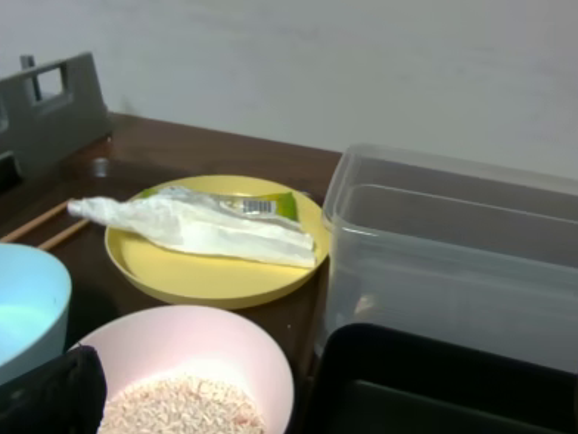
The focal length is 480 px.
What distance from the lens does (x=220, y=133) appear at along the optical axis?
64.7cm

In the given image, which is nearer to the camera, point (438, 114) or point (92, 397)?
point (92, 397)

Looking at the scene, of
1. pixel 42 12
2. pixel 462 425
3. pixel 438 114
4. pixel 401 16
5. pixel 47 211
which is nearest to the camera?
pixel 462 425

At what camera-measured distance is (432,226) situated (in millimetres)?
391

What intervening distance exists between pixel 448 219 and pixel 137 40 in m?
0.462

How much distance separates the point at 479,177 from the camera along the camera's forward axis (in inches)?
14.41

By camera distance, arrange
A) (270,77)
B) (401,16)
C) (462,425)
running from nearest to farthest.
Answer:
(462,425)
(401,16)
(270,77)

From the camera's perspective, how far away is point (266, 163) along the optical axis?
0.575 metres

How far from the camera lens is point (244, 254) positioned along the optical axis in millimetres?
395

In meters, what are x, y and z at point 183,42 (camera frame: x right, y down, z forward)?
(-0.130, -0.219, 0.611)

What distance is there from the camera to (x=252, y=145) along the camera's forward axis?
0.621 m

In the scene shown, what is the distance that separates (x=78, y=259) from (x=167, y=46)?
338 mm

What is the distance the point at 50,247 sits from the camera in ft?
1.312

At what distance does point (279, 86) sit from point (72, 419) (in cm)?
55.0

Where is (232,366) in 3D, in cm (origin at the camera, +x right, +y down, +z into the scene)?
(-3.2, 8.7, 28.4)

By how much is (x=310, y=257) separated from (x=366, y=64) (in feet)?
0.922

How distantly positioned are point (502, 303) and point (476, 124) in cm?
34.4

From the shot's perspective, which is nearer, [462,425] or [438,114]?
[462,425]

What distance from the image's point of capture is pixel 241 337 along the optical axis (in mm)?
280

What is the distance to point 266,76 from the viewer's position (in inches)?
23.65

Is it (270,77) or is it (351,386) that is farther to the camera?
(270,77)

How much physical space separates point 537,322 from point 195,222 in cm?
26.2

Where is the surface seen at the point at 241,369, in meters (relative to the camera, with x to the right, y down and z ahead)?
(-0.027, 0.088, 0.281)
